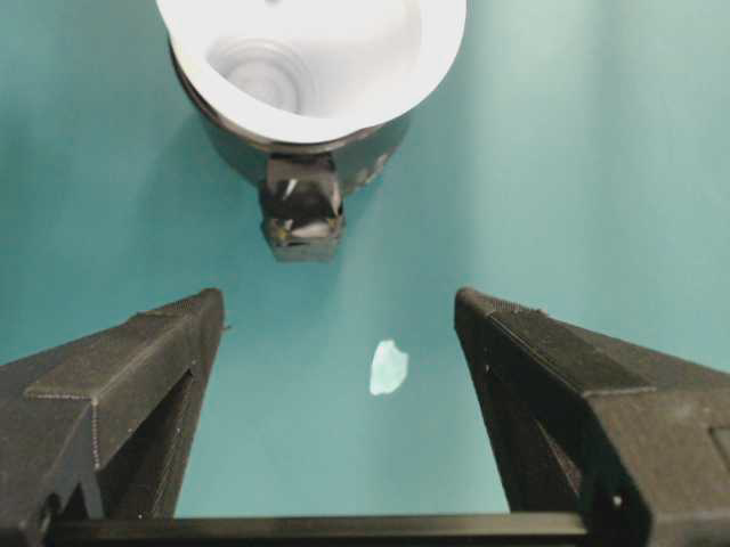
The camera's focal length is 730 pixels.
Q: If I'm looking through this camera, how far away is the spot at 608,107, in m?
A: Its depth is about 0.255 metres.
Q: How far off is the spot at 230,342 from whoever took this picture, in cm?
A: The depth is 23.9 centimetres.
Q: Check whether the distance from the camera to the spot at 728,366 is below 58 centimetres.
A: yes
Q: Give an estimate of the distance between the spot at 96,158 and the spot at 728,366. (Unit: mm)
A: Approximately 224 millimetres.
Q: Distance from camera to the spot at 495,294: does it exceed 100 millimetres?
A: yes
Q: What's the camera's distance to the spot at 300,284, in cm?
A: About 24.3 centimetres.
